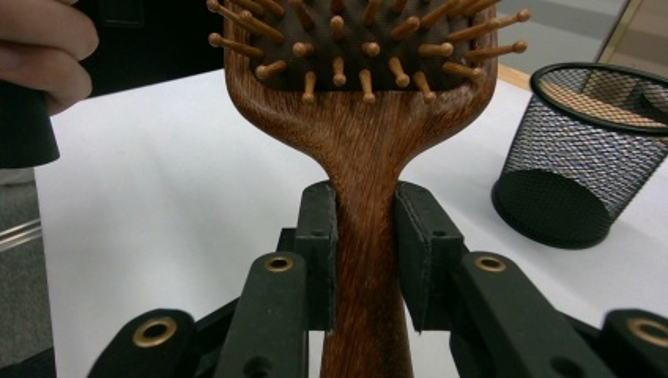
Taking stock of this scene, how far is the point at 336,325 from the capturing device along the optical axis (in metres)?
0.08

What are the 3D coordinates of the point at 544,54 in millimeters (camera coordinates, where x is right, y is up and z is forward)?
(812, 517, 1308)

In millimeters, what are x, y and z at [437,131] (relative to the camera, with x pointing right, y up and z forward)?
(26, 14, 86)

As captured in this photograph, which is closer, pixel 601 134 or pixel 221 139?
pixel 601 134

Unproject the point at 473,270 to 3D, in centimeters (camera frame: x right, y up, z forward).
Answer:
(2.6, -1.5, 6.4)

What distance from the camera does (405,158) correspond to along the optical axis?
8.7 centimetres

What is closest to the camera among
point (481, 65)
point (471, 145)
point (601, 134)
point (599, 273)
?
point (481, 65)

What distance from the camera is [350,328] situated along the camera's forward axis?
0.268 ft

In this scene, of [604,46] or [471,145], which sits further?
[604,46]

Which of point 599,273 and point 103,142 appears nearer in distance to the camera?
point 599,273

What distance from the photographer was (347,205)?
0.281ft

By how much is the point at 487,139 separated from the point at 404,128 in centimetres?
29.2

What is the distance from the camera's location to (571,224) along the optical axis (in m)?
0.23

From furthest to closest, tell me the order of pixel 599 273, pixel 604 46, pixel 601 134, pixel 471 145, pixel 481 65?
pixel 604 46
pixel 471 145
pixel 599 273
pixel 601 134
pixel 481 65

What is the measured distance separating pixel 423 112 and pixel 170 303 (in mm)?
192

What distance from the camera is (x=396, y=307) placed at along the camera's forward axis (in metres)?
0.08

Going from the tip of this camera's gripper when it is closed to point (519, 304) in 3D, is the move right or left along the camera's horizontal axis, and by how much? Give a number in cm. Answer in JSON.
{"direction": "right", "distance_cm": 2.1}

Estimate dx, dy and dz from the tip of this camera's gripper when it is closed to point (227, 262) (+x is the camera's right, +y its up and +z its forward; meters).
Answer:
(-0.080, -0.043, 0.117)

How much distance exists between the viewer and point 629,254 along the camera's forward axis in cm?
23.5

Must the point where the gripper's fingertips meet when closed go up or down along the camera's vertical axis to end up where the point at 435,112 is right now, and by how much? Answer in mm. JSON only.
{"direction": "up", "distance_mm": 25}

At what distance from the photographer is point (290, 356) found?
0.05m

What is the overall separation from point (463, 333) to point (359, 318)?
25 mm

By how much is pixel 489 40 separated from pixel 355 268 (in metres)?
0.07

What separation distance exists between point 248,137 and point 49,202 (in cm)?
16.9

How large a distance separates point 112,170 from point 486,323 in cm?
33.0

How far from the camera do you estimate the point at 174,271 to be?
0.732ft

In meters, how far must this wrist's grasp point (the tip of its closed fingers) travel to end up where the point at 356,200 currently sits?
0.03
